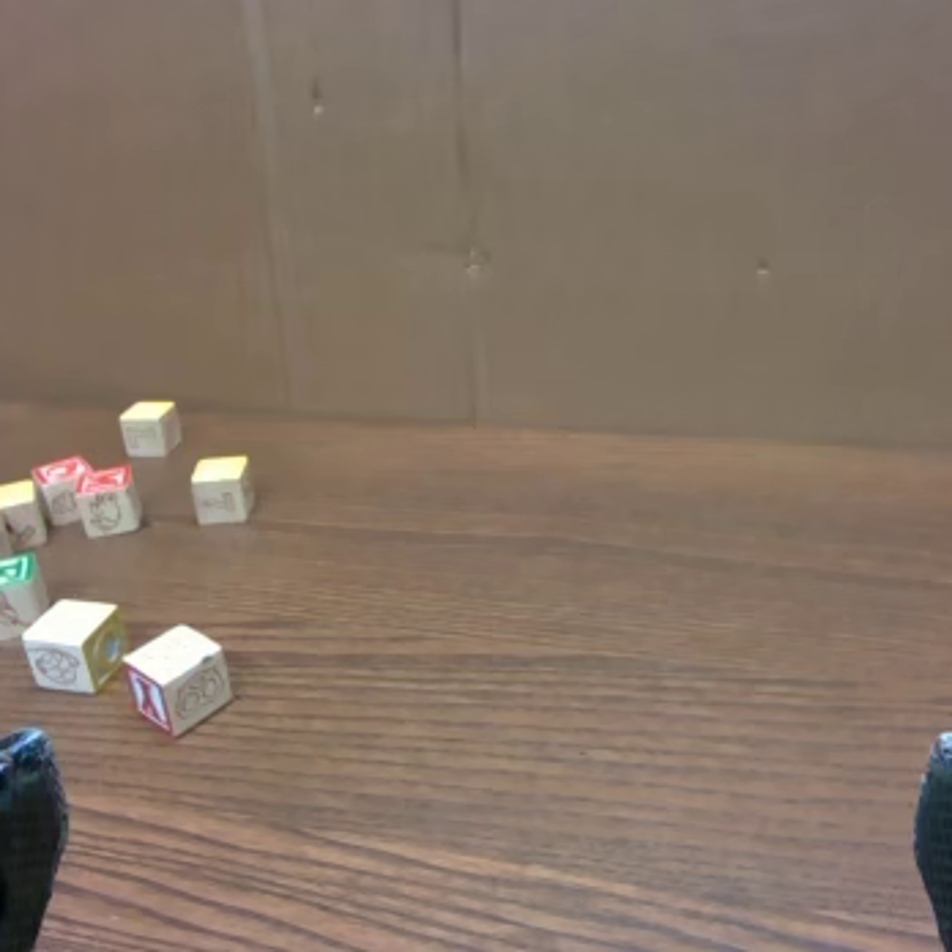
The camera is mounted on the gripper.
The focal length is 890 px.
Query: Splitting the image down the middle, would the left piece hold less or more of the pale wooden letter cube @ (x=179, y=677) than the right piece?
Result: More.
Query: From the camera's view, which side of the pale wooden letter cube @ (x=179, y=677) should I push, left or right, to slide it away from the pale block @ (x=9, y=592)?
Result: Left.
Query: Which border of the frame, right or left, lies nearest the pale block @ (x=9, y=592)?
Result: Left.
